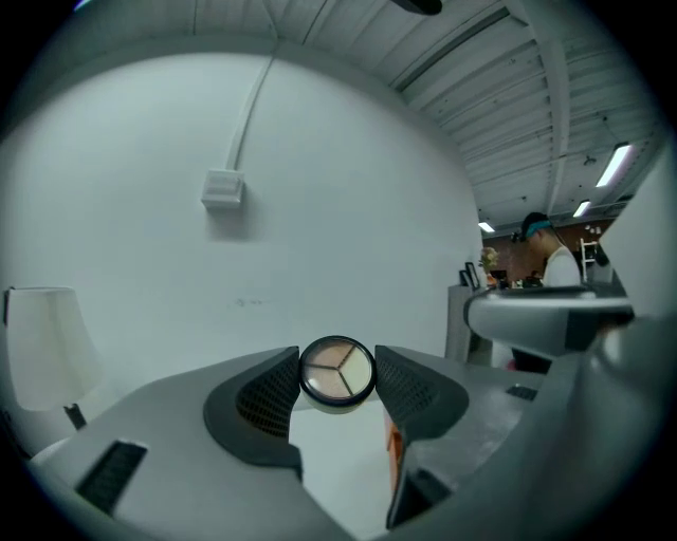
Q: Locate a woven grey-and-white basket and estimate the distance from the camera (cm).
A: No woven grey-and-white basket in this image.
